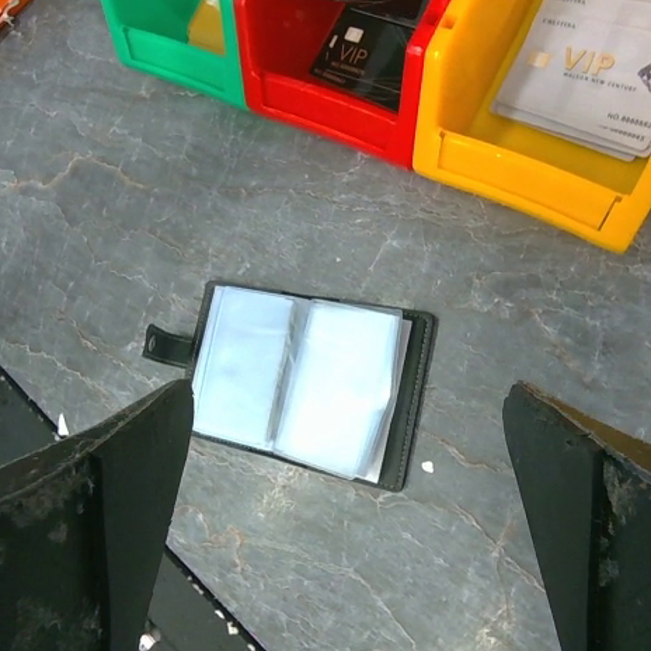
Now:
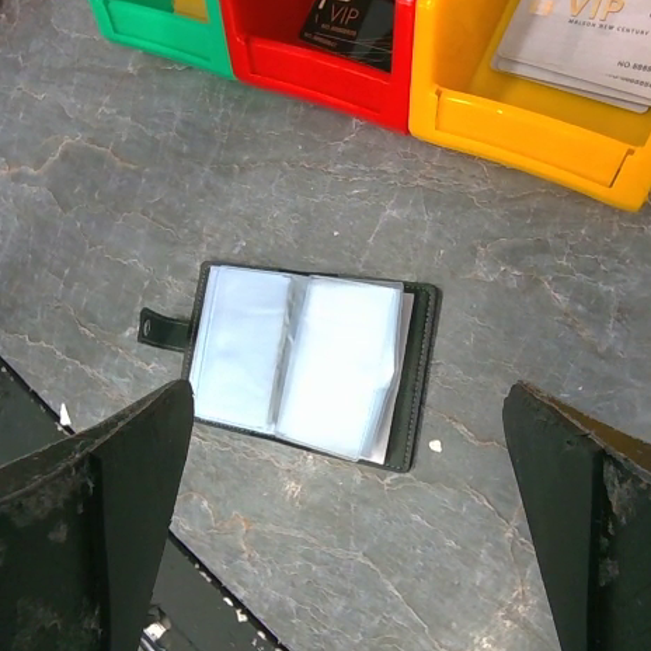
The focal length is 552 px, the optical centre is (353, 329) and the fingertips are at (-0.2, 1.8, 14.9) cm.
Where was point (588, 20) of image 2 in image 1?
[581, 74]
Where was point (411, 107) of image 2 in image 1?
[416, 146]
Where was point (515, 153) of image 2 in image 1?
[511, 193]
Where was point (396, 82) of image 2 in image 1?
[402, 122]
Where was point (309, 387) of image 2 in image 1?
[308, 407]
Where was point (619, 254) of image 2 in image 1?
[605, 291]
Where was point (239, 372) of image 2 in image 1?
[240, 390]
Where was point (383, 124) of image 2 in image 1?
[388, 159]
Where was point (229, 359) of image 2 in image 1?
[230, 377]
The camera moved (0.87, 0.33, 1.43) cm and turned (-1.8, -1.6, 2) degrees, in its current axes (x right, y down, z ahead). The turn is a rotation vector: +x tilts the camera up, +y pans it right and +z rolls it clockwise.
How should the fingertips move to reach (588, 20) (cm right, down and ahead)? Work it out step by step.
Match in image 1: (581, 74)
Lens distortion: small
With the camera's turn undone = (581, 74) rotated by (1.8, 1.6, -2) degrees = (593, 41)
Shift in y = 41 - 20 = 21 px
Pixels from centre = 41 - 329 = -288 px
Depth = (focal length * move down - pixels from centre * move ahead) / shift = (552 * 0.33 - (-288) * 1.43) / 21 = (182.16 - (-411.84)) / 21 = 594 / 21 = 28.3 cm
Right of the camera: about 12.2 cm
Down from the camera: about -16.1 cm
Offset = (right, down, depth) - fingertips = (12.2, -16.1, 28.3) - (-0.2, 1.8, 14.9) = (12.4, -17.9, 13.4) cm
Would the fingertips close on that exact spot? no
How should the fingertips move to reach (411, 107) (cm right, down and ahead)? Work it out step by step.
Match in image 1: (416, 146)
Lens distortion: small, but the shift is too small to rely on once the turn is undone
Estimated depth: about 27.5 cm
Right of the camera = (x - centre x) * depth / focal length = (411 - 353) * 27.5 / 552 = 2.9 cm
Down from the camera = (y - centre y) * depth / focal length = (107 - 329) * 27.5 / 552 = -11.1 cm
Offset = (right, down, depth) - fingertips = (2.9, -11.1, 27.5) - (-0.2, 1.8, 14.9) = (3.1, -12.9, 12.6) cm
Would the fingertips close on that exact spot? no
